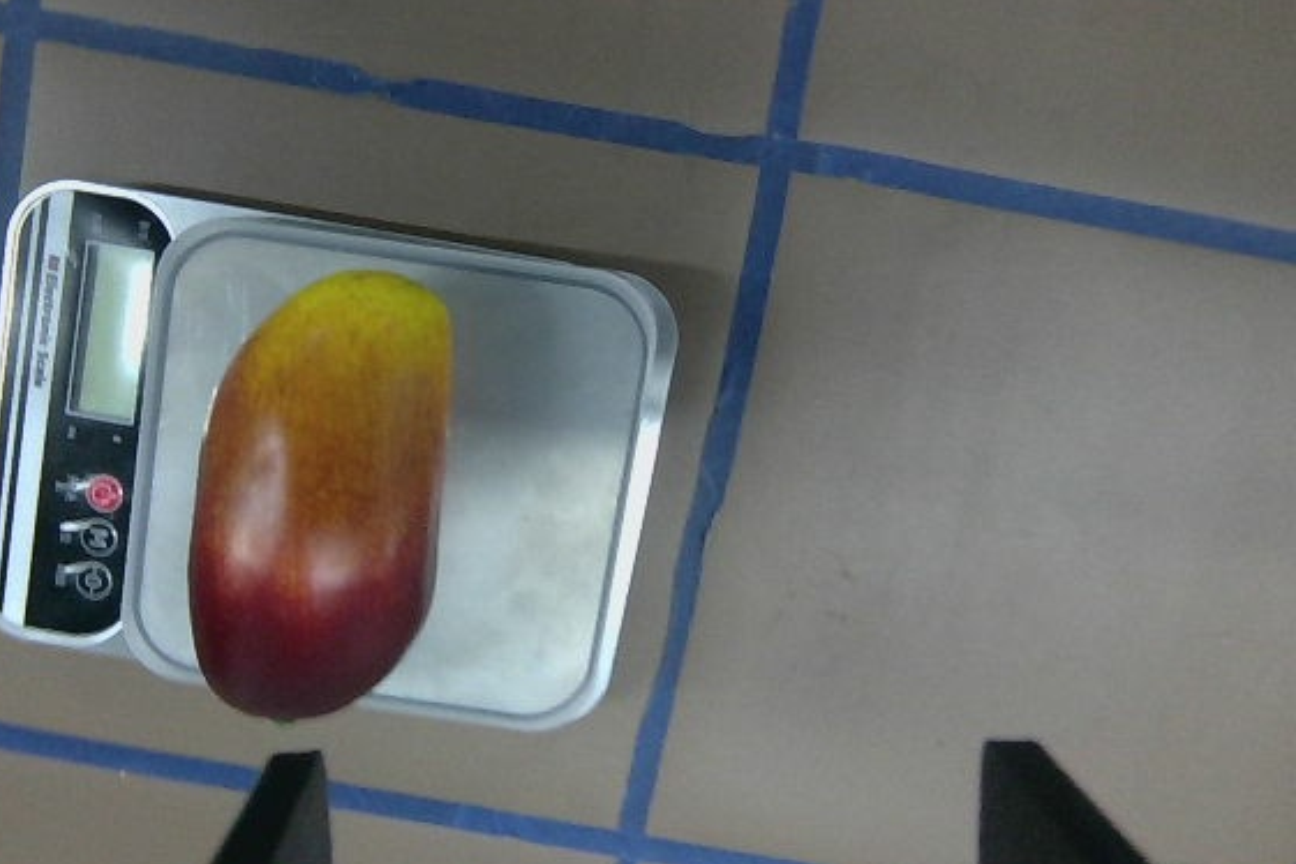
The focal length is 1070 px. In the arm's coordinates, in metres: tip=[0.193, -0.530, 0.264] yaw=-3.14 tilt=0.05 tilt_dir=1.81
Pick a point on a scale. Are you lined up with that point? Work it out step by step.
Scale: pixel (553, 523)
Going straight down, the gripper lands at: (594, 473)
Error right in the image ≈ -0.014 m
Error up in the image ≈ -0.017 m
Image right, in the arm's axes = (cos(yaw), sin(yaw)) = (cos(-3.14), sin(-3.14)) = (-1.000, -0.002)
Image up, in the arm's axes = (-sin(yaw), cos(yaw)) = (0.002, -1.000)
Move = error right * image right + error up * image up = -0.014 * (-1.000, -0.002) + (-0.017) * (0.002, -1.000) = (0.014, 0.017) m
New position = tip + move = (0.193, -0.530) + (0.014, 0.017) = (0.207, -0.513) m
Length of the move = sqrt(0.014^2 + 0.017^2) = 0.022 m
Lined up (within 0.02 m)? 0.022 >= 0.02, so no
